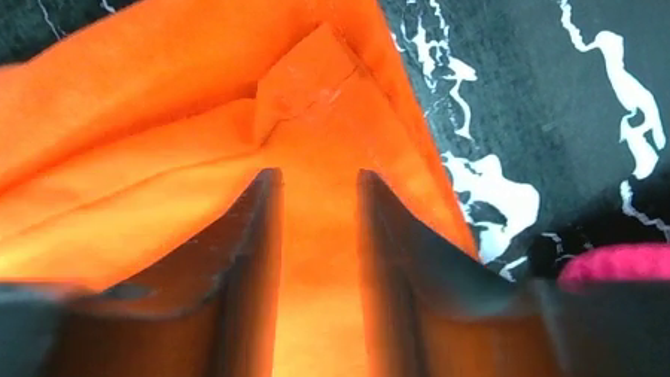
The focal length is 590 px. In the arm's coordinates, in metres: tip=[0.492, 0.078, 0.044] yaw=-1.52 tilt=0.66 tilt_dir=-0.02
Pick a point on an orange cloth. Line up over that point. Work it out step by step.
Orange cloth: pixel (67, 167)
Spot straight below the gripper: (313, 162)
Error right in the image ≈ -0.069 m
Error up in the image ≈ 0.001 m
Image right, in the arm's axes = (cos(yaw), sin(yaw)) = (cos(-1.52), sin(-1.52)) = (0.051, -0.999)
Image up, in the arm's axes = (-sin(yaw), cos(yaw)) = (0.999, 0.051)
Move = error right · image right + error up · image up = -0.069 · (0.051, -0.999) + 0.001 · (0.999, 0.051) = (-0.003, 0.069) m
Goal = tip + move = (0.492, 0.078) + (-0.003, 0.069) = (0.489, 0.147) m
Distance to move = √((-0.003)² + 0.069²) = 0.069 m
Lined up before the move (within 0.02 m)? 0.069 ≥ 0.02, so no
